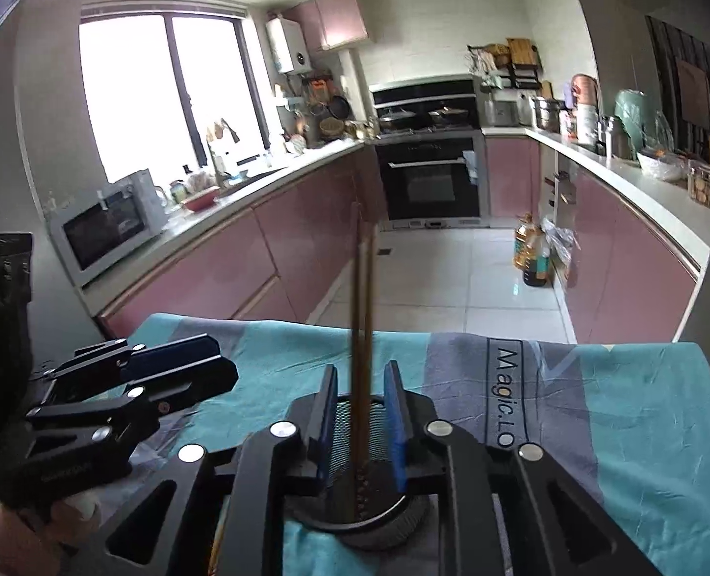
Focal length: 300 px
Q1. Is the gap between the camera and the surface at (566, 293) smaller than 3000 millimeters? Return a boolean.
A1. True

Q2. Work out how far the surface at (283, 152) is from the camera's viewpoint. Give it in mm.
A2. Close to 2074 millimeters.

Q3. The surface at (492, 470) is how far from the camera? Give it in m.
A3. It's roughly 0.059 meters from the lens.

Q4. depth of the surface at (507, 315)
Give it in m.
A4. I'd estimate 1.324 meters.

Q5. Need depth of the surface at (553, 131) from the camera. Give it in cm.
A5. I'd say 132.9 centimeters.

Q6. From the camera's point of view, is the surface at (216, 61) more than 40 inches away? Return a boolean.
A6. True

